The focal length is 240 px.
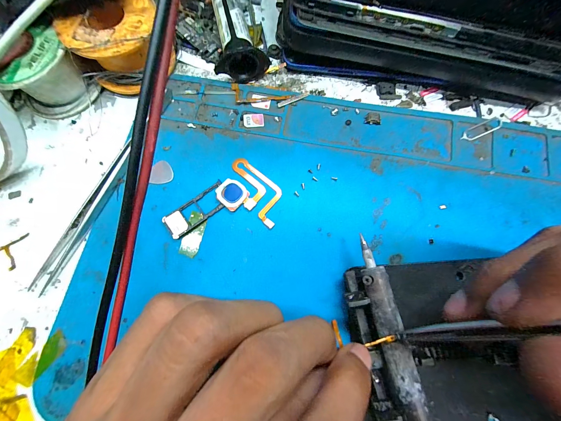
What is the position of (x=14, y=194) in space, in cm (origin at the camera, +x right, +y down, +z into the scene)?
(-15.5, -0.9, 14.1)

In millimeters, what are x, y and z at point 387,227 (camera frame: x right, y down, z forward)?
(60, 9, 135)

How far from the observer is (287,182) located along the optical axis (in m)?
0.140

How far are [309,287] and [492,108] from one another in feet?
0.528

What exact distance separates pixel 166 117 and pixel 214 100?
0.103 ft

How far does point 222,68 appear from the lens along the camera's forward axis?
5.76 inches

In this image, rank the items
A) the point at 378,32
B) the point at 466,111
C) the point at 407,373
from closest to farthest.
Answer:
the point at 407,373
the point at 378,32
the point at 466,111

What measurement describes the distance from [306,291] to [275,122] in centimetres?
10.1

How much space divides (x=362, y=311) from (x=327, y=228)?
0.045 m

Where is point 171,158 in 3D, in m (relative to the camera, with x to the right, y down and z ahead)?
(-0.065, -0.031, 0.144)

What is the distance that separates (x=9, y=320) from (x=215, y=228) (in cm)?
11.3

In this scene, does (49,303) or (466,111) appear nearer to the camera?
(49,303)

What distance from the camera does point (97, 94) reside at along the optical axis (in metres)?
0.156

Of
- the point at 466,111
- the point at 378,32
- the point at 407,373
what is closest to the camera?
the point at 407,373

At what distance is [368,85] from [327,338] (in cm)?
15.3

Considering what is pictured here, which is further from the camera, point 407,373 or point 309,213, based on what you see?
point 309,213

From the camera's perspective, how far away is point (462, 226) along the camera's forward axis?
0.135 metres

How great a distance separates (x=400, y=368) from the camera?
0.097 m

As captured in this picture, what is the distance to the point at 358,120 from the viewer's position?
15.0cm

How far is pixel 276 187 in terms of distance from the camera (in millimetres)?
139

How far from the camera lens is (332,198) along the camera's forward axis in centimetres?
13.9

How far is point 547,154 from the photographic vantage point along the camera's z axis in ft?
0.470
